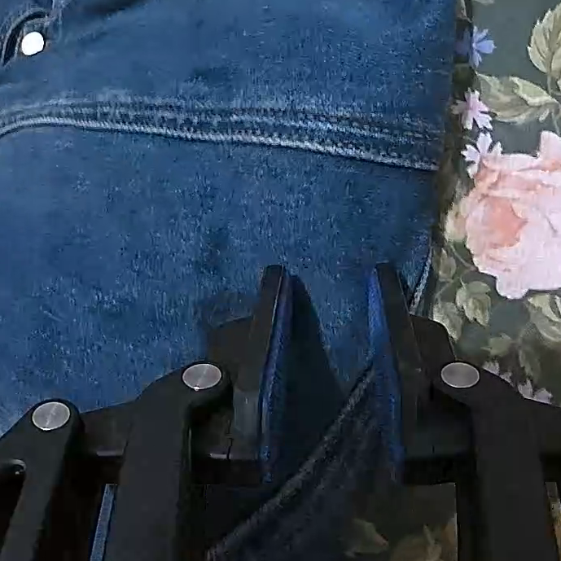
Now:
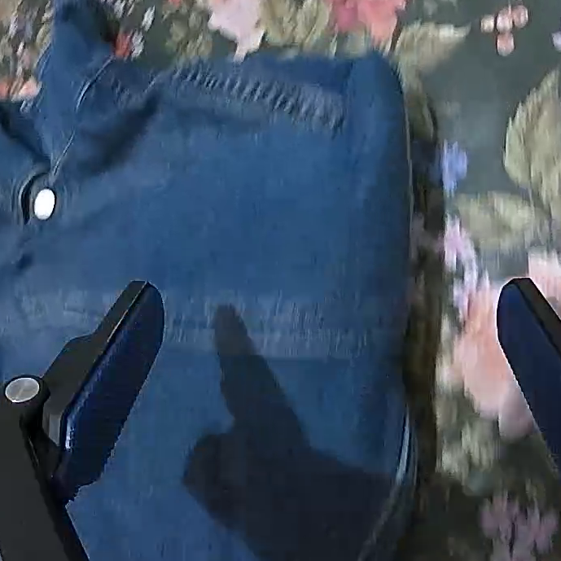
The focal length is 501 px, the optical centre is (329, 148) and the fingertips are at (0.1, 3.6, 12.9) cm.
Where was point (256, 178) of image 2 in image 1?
[293, 12]
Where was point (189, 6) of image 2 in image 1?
out of view
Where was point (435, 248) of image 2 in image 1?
[454, 110]
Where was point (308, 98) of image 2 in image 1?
out of view
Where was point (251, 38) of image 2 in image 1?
out of view
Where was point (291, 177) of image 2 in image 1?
[330, 18]
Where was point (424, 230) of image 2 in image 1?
[451, 87]
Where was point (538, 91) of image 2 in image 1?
out of view
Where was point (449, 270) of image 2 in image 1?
[465, 131]
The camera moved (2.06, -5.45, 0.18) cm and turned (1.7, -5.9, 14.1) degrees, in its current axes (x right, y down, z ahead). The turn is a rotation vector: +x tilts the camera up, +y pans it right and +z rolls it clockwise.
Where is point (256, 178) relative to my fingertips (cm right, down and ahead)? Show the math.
Match in image 1: (293, 12)
Lens distortion: small
With the camera's turn undone = (293, 12) rotated by (-1.7, 5.9, -14.1) degrees = (314, 35)
Disparity in y = 35 - 178 = -143 px
Pixels from centre = 35 - 148 = -113 px
Depth = (focal length × move down - pixels from centre × move ahead) / disparity = (501 × (-5.45) - (-113) × 0.18) / (-143) = (-2730.45 - (-20.34)) / (-143) = -2710.11 / (-143) = 19.0 cm
Right of the camera = (x - centre x) × depth / focal length = (256 - 329) × 19.0 / 501 = -2.8 cm
Down from the camera = (y - centre y) × depth / focal length = (178 - 148) × 19.0 / 501 = 1.1 cm
From the fingertips = (right, down, depth) - fingertips = (-2.8, 1.1, 19.0) - (0.1, 3.6, 12.9) = (-2.9, -2.5, 6.1) cm
Would the fingertips close on that exact spot? no
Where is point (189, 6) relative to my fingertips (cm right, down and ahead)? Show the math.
Match in image 1: out of view, so can't triangulate
Depth ≈ 26.3 cm
Right of the camera ≈ -7.8 cm
Down from the camera ≈ -7.9 cm
From the fingertips = (right, down, depth) - fingertips = (-7.8, -7.9, 26.3) - (0.1, 3.6, 12.9) = (-7.9, -11.5, 13.4) cm
Would the fingertips close on that exact spot? no
